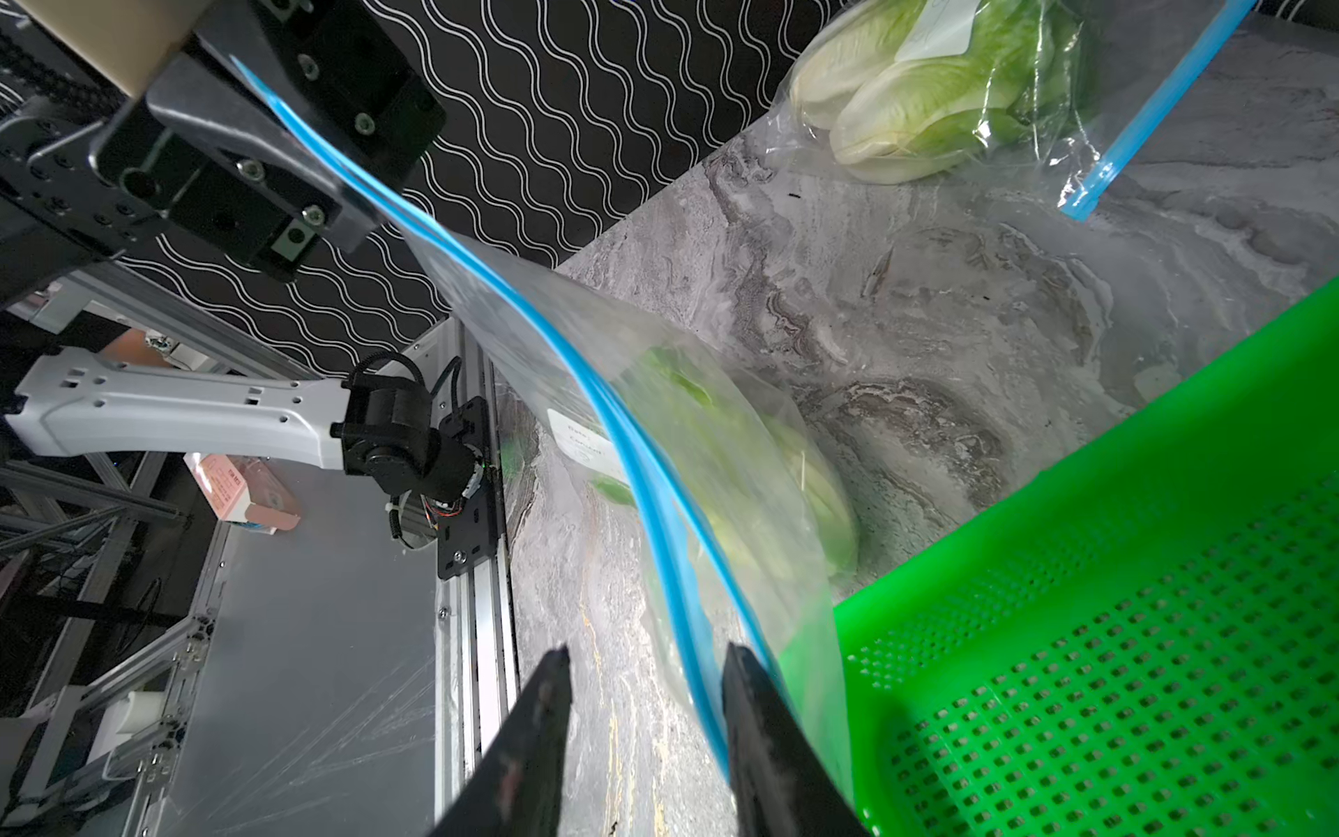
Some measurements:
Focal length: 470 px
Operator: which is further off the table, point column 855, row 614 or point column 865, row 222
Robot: Point column 855, row 614
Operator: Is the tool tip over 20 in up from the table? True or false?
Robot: False
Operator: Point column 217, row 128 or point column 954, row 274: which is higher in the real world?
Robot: Point column 217, row 128
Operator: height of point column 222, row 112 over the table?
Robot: 13.2 in
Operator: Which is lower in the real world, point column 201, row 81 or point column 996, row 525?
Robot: Point column 996, row 525
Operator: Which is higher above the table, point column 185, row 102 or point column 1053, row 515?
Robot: Point column 185, row 102
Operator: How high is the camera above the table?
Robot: 13.6 in
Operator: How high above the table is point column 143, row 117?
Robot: 13.6 in
